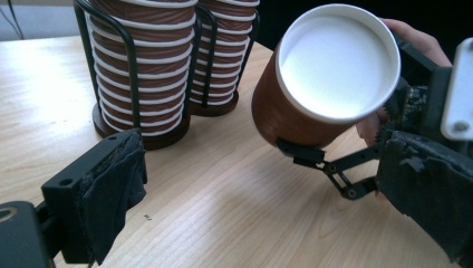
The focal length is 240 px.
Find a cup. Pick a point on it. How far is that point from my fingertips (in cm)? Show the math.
Where the fingertips would meet: pixel (257, 150), depth ≈ 11.4 cm
Cup: pixel (329, 79), depth ≈ 13.7 cm
Ahead = object depth - fingertip depth = 13.7 - 11.4 = 2.3 cm
Right of the fingertips ≈ 4.3 cm
Down from the fingertips ≈ -3.8 cm
Straight-line distance = √(ahead² + right² + down²) = √(2.3² + 4.3² + (-3.8)²) = 6.2 cm
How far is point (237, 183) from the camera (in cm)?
25.1
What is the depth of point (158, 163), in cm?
24.7
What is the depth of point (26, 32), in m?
1.628
